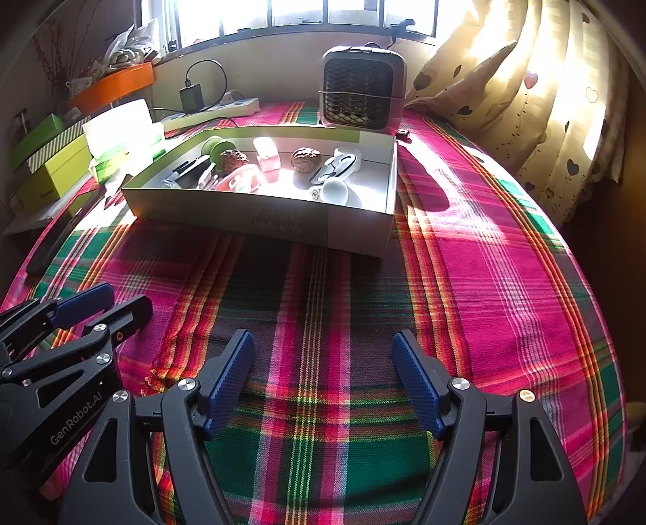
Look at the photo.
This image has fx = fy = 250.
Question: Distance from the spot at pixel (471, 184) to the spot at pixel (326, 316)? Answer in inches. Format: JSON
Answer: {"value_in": 9}

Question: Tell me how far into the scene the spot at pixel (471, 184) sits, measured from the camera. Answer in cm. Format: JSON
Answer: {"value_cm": 24}

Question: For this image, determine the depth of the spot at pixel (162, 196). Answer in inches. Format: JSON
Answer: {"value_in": 6}

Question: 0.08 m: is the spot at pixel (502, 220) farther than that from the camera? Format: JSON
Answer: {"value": true}

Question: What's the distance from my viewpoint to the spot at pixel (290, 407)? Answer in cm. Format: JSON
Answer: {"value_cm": 10}

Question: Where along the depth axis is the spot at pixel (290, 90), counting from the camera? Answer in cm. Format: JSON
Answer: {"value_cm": 52}

